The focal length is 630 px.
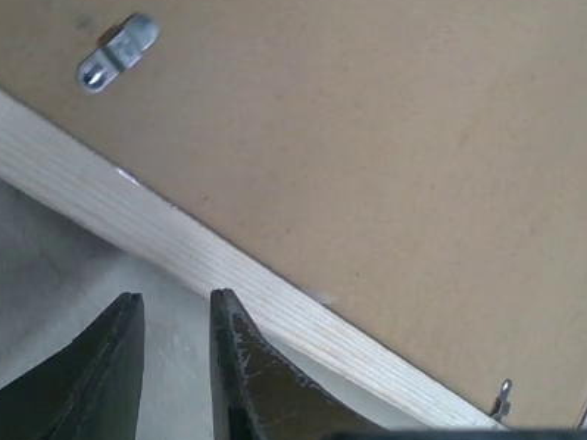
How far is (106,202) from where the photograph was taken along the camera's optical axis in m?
0.14

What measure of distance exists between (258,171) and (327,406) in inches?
3.92

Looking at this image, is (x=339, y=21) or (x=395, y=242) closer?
(x=339, y=21)

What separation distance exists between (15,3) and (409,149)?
0.439 feet

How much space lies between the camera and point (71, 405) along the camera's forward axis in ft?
0.26

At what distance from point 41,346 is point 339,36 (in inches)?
4.62

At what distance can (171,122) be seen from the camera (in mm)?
153

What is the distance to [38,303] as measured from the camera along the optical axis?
0.15 metres

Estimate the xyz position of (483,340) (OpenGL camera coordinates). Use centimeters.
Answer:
(7.6, -4.9, -27.3)

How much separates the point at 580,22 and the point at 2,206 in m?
0.23

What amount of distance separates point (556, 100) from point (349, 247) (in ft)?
0.39

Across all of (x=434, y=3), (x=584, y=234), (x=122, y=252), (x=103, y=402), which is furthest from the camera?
(x=584, y=234)

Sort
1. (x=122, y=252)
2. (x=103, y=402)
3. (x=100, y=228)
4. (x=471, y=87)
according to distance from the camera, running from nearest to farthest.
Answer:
(x=103, y=402)
(x=100, y=228)
(x=122, y=252)
(x=471, y=87)

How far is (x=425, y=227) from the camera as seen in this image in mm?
230

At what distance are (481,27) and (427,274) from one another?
8.8cm

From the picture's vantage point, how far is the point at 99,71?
137mm

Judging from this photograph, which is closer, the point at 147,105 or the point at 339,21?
the point at 147,105

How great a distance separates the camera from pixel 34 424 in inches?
2.76

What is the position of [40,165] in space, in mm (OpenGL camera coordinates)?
(-53, 11, -127)

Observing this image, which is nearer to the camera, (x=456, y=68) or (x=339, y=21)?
(x=339, y=21)

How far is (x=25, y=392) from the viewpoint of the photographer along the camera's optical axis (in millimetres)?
82

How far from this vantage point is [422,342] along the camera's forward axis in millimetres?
246

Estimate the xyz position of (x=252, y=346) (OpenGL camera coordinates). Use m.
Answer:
(-0.007, -0.021, -0.106)
